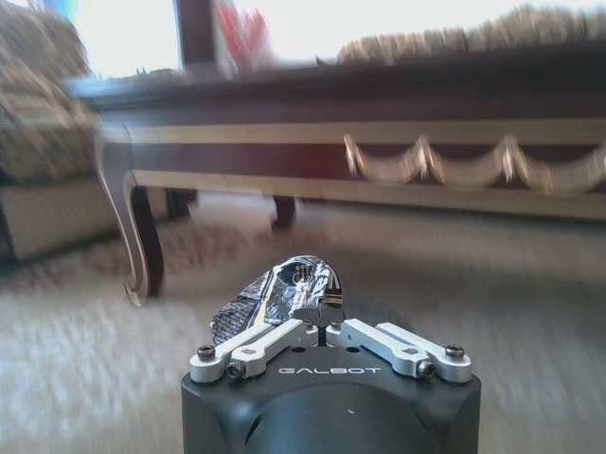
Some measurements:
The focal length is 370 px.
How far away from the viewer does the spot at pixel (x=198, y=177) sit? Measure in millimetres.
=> 753
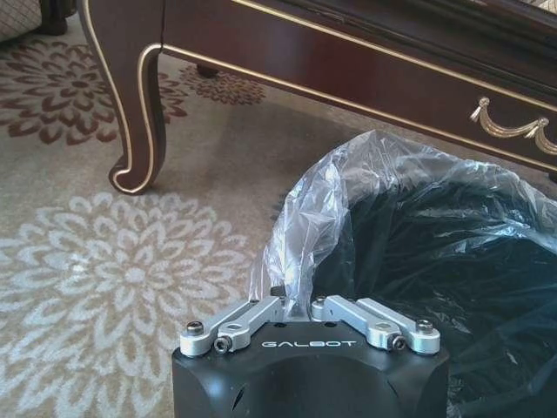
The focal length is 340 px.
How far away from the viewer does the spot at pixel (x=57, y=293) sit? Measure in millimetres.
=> 513
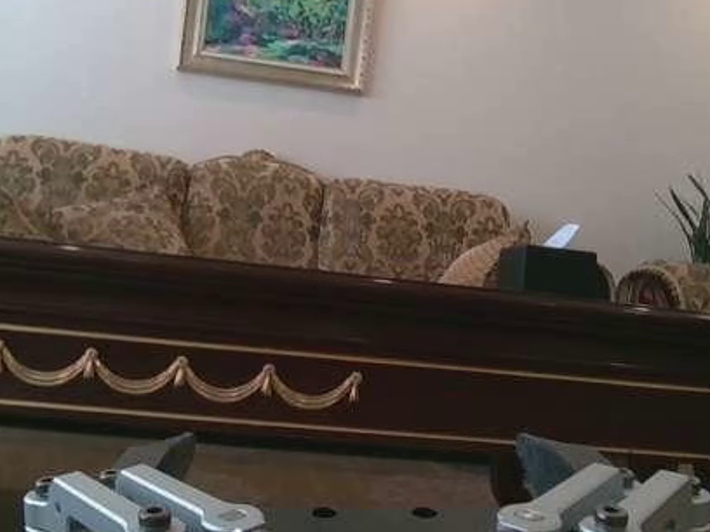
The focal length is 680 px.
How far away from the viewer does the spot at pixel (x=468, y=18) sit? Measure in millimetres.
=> 3084
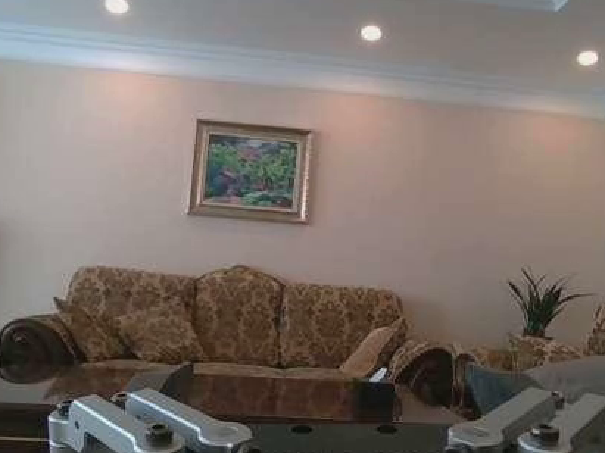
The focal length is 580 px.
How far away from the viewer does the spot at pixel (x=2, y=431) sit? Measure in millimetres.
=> 1621
